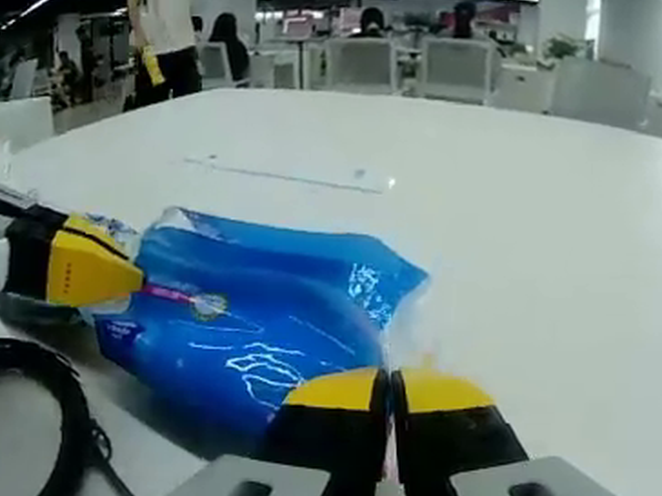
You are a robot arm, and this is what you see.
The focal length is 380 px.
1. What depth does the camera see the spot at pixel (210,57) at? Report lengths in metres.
2.65 meters
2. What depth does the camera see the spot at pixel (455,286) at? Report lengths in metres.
0.24 meters
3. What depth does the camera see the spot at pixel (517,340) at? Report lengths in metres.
0.19 meters
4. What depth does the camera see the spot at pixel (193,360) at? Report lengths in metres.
0.13 meters
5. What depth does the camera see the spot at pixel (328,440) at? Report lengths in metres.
0.08 meters
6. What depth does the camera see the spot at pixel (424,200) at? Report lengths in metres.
0.35 meters
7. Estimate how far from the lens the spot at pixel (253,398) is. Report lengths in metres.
0.12 meters
